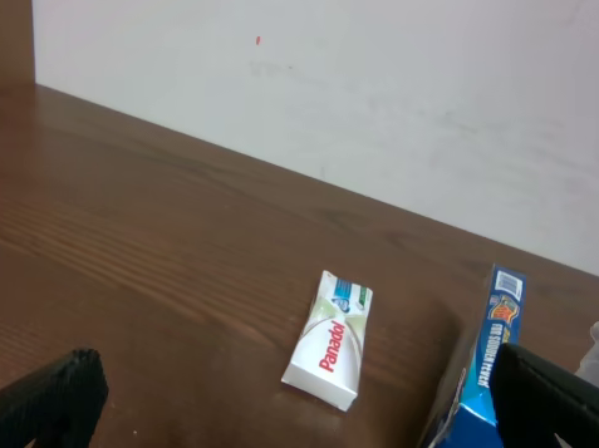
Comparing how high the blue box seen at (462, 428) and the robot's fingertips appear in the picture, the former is lower.
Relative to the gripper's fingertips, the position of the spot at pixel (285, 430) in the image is lower.
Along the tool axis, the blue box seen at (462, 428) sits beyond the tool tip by 6 centimetres.
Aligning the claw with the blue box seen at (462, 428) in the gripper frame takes 8 centimetres to the right and 10 centimetres down.
